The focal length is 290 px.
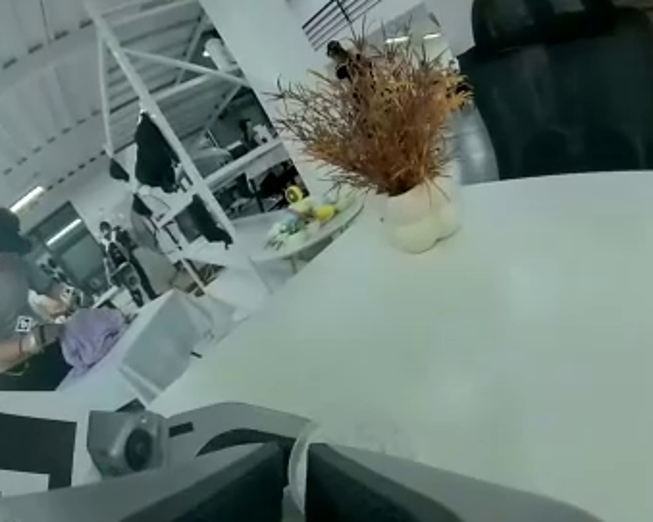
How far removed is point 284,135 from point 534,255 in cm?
120.5

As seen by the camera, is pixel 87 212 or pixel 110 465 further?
pixel 87 212

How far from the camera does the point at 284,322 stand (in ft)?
1.260

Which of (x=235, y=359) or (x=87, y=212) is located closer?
(x=235, y=359)

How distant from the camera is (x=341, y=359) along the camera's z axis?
0.926 feet

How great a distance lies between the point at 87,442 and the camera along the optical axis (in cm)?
8.5

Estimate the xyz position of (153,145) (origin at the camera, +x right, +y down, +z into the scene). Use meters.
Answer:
(-0.731, -0.516, 1.105)

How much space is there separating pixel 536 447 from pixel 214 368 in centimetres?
35.9

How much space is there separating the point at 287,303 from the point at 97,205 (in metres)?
5.404

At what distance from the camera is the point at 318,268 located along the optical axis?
47.1 centimetres

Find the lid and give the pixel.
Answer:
(297, 440)

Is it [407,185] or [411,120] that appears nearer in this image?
[411,120]

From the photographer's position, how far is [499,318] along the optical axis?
0.237 meters

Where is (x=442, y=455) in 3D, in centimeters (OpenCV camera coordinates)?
(7.9, 12.6, 16.2)

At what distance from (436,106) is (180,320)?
1360mm

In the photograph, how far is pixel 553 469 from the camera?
0.399 feet

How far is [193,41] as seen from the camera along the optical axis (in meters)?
1.399

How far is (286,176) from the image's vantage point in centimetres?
365.9
